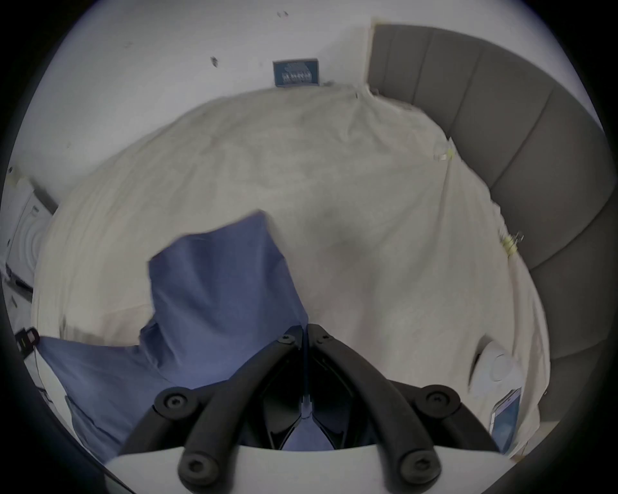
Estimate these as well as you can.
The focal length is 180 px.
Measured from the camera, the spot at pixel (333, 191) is 0.23m away.
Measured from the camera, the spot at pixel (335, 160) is 0.26m away.
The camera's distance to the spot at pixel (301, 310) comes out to 0.16m.
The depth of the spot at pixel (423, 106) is 0.29m.
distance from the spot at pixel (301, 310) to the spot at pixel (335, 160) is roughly 0.22m
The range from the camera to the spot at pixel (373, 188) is 0.23m.
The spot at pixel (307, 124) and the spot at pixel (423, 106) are 0.29m apart.
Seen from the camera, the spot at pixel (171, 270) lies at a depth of 0.18m.
